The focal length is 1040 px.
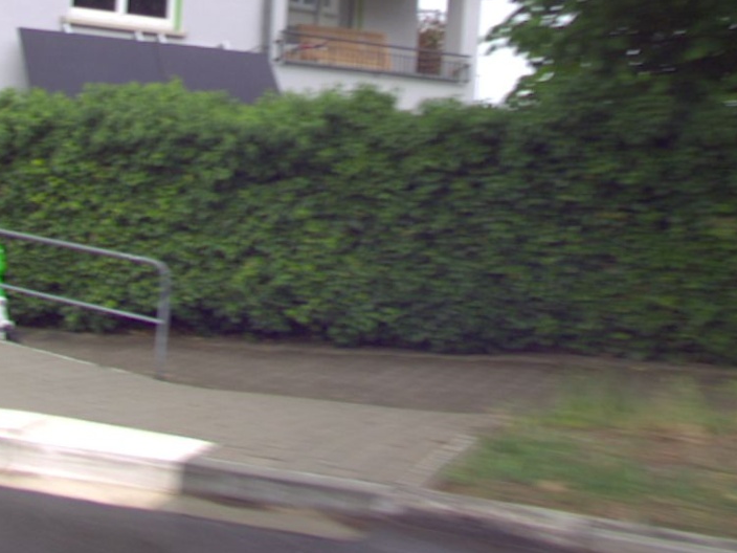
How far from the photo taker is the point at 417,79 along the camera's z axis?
54.6 feet

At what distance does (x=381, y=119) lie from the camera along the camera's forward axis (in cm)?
1017

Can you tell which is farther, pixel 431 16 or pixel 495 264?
pixel 431 16

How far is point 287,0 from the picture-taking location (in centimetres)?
1475

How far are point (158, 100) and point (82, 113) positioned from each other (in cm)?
114

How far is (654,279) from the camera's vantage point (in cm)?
923

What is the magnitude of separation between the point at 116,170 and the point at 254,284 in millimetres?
1834

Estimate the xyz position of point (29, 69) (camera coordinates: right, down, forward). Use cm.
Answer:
(-401, -236, 1187)

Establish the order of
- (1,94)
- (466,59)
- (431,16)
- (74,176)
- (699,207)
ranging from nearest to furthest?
(699,207), (74,176), (1,94), (466,59), (431,16)

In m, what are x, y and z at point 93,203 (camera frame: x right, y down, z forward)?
(-2.83, -0.71, 10.52)

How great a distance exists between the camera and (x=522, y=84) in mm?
11951

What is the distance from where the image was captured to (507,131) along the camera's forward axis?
9.78 m

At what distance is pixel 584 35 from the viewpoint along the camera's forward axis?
9.70m

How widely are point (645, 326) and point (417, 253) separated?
2.01 m

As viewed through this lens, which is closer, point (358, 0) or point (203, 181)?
point (203, 181)

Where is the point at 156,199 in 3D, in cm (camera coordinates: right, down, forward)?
(-213, -74, 1037)

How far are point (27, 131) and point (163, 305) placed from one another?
2255 mm

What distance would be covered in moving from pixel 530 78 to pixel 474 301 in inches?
140

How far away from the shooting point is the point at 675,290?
29.9 ft

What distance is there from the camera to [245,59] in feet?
46.7

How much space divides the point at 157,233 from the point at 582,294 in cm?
409

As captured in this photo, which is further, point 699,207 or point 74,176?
point 74,176

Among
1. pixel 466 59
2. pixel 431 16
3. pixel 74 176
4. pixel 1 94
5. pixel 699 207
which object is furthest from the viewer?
pixel 431 16
